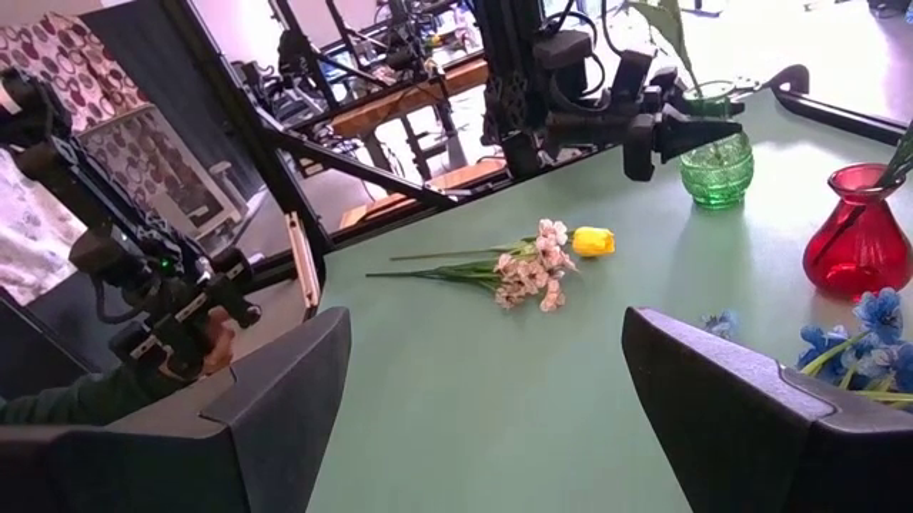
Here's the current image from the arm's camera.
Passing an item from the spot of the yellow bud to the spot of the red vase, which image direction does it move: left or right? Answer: right
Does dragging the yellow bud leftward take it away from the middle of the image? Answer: no
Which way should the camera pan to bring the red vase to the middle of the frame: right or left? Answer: right
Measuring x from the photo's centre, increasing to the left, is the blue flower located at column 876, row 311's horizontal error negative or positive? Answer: negative
